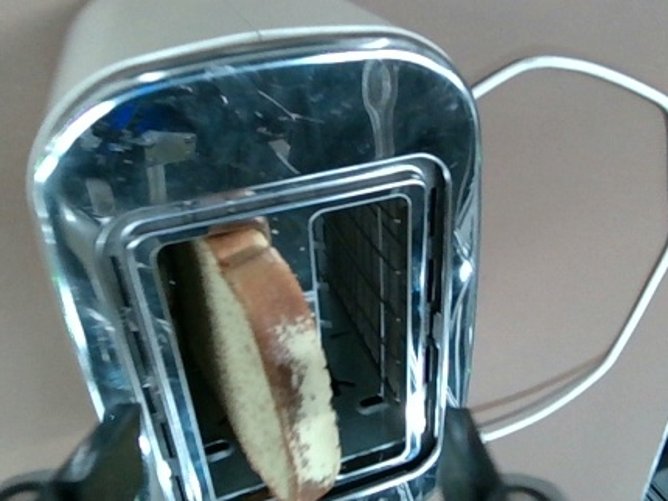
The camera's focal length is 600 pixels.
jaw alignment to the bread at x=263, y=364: left 1.0 cm / up 1.3 cm
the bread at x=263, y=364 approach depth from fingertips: 1.4 cm
